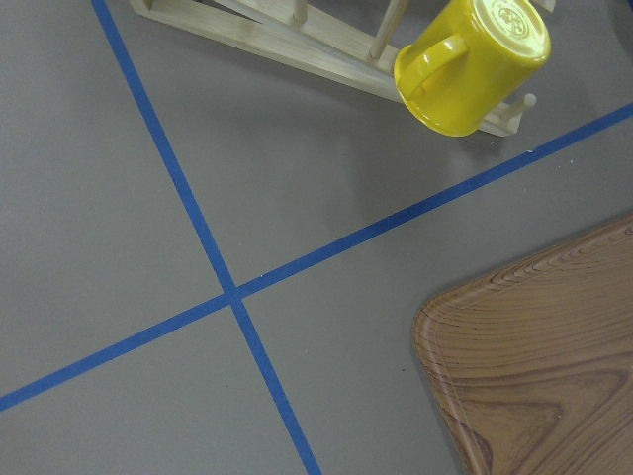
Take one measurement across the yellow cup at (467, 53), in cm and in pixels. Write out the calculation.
Real size ≈ 6.5 cm
Edge pixels: (434, 19), (508, 95)
Size in the image = sqrt((508 - 434)^2 + (95 - 19)^2) = 106 px
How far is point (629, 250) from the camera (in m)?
0.36
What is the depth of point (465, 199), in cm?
37.0
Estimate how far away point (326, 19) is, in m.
0.31
